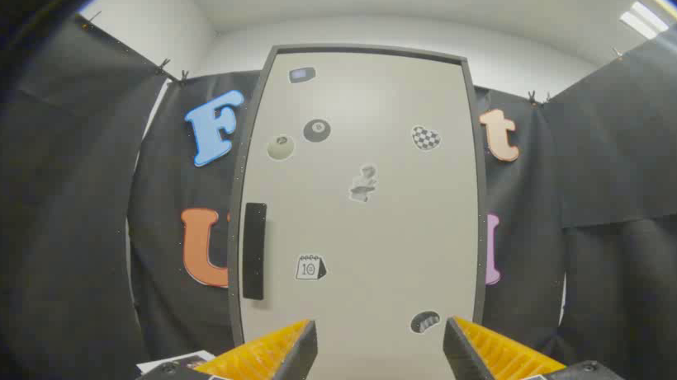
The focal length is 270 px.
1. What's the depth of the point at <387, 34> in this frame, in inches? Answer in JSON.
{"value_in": 69.5}
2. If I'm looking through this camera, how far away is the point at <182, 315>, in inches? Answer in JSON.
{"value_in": 34.9}
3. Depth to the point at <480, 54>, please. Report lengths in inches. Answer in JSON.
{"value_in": 64.4}
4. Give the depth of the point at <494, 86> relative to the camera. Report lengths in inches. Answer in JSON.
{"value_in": 60.1}
